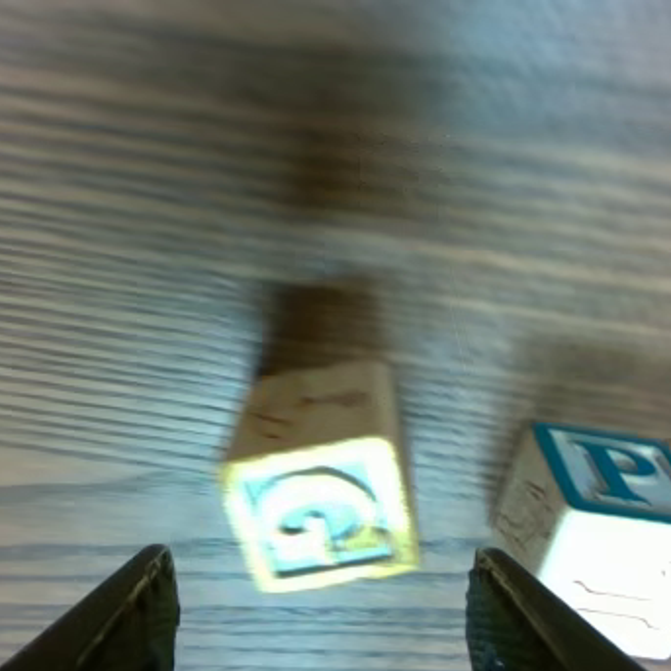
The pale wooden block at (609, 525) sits 0.11 m from the camera.
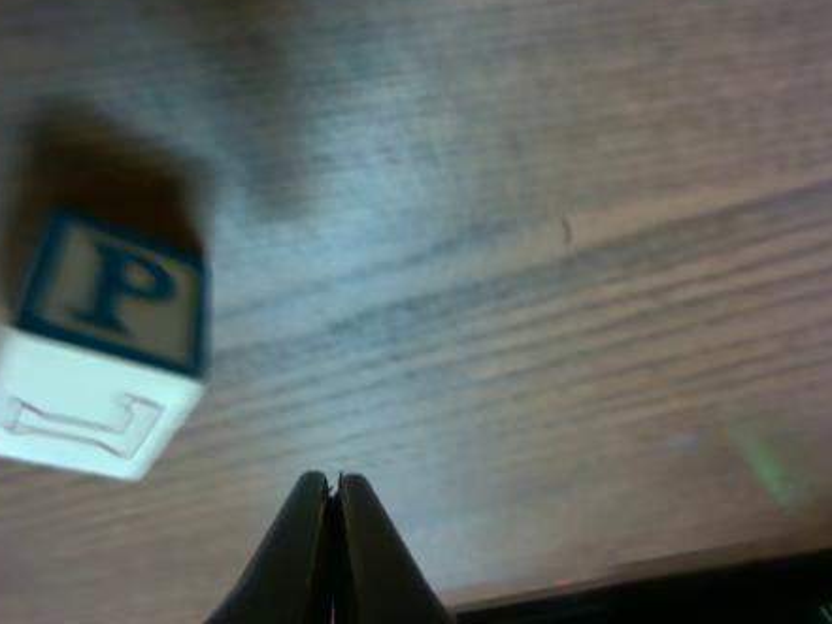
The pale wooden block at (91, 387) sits 0.09 m from the camera.
